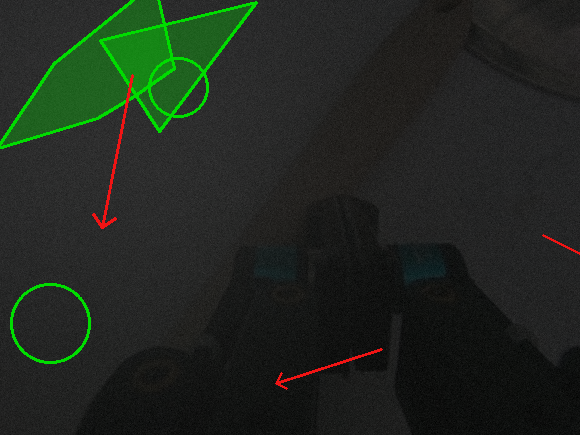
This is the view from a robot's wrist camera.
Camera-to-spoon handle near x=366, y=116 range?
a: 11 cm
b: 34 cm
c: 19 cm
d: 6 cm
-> a
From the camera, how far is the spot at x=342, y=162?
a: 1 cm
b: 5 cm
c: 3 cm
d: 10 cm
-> d
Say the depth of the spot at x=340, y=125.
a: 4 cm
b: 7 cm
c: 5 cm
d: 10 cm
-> d
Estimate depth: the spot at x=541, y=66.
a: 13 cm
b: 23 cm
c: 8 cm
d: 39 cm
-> a
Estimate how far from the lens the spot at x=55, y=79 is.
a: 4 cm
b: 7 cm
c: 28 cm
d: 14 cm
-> d
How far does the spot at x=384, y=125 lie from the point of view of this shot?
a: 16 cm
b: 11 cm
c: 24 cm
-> b
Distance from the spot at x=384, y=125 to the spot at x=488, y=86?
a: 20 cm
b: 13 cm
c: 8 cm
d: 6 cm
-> d
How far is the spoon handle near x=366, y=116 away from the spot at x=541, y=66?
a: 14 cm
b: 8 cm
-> b
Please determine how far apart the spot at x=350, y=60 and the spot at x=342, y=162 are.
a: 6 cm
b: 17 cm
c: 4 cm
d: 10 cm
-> a
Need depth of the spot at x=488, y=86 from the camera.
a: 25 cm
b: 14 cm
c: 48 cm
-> b
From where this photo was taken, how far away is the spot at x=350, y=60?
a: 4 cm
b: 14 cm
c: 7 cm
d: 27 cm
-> b
